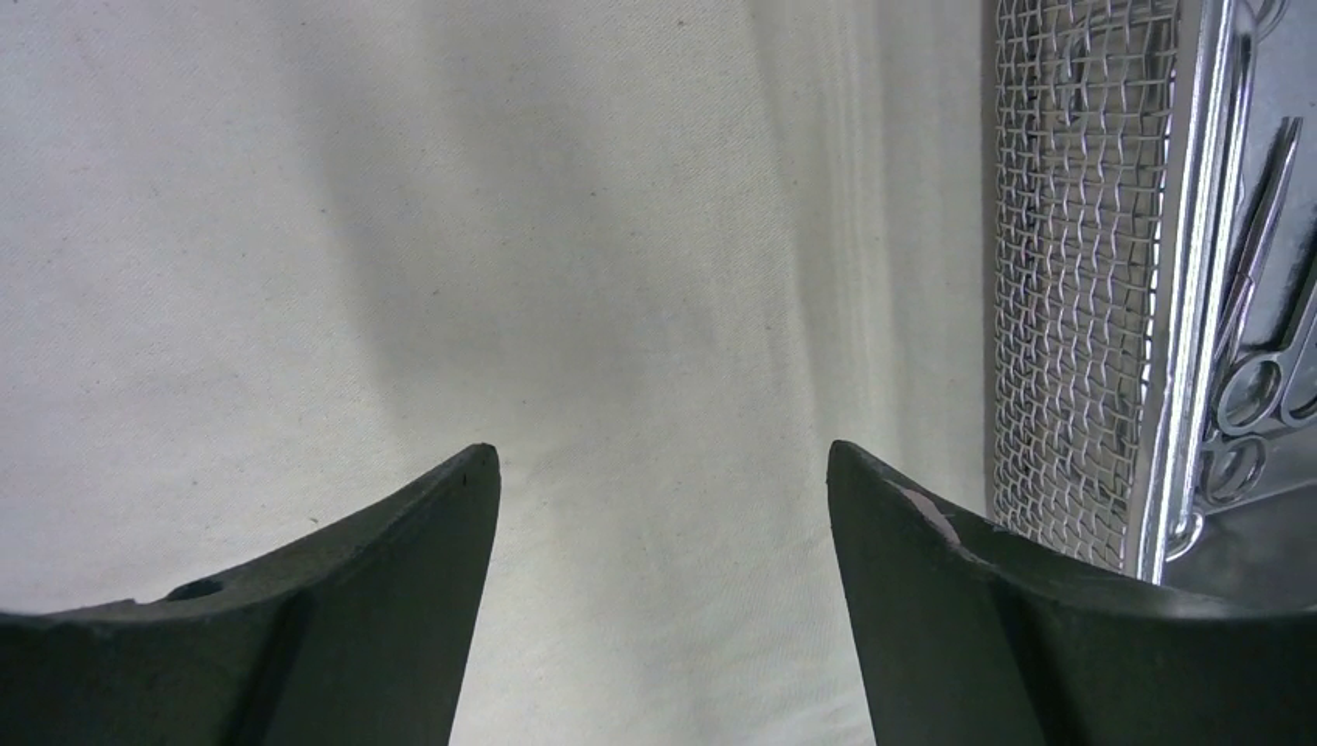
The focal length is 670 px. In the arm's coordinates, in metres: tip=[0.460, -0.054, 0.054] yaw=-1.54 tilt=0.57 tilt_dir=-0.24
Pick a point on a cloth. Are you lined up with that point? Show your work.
Cloth: pixel (578, 232)
Spot straight below the gripper: (637, 396)
Error right in the image ≈ -0.015 m
Error up in the image ≈ 0.045 m
Image right, in the arm's axes = (cos(yaw), sin(yaw)) = (cos(-1.54), sin(-1.54)) = (0.031, -1.000)
Image up, in the arm's axes = (-sin(yaw), cos(yaw)) = (1.000, 0.031)
Move = error right · image right + error up · image up = -0.015 · (0.031, -1.000) + 0.045 · (1.000, 0.031) = (0.045, 0.016) m
New position = tip + move = (0.460, -0.054) + (0.045, 0.016) = (0.505, -0.038) m
Distance to move = √(0.045² + 0.016²) = 0.048 m
Lined up (within 0.02 m)? 0.048 ≥ 0.02, so no
